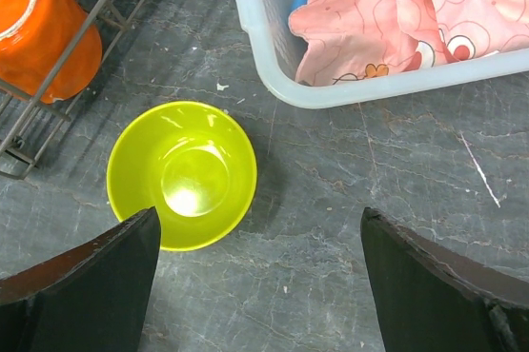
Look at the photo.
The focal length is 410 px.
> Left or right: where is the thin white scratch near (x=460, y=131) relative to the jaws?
right
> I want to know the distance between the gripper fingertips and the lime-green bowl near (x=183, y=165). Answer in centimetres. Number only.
21.2
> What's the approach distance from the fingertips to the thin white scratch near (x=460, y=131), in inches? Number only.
6.4
